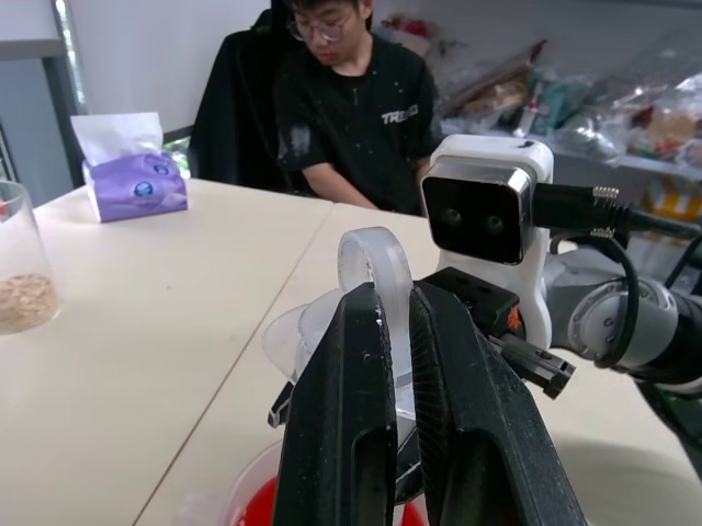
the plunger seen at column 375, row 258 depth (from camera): 0.10 m
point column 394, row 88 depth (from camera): 0.99 m
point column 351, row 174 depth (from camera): 1.02 m
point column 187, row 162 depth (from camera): 1.06 m
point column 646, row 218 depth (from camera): 0.15 m
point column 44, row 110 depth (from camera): 0.82 m
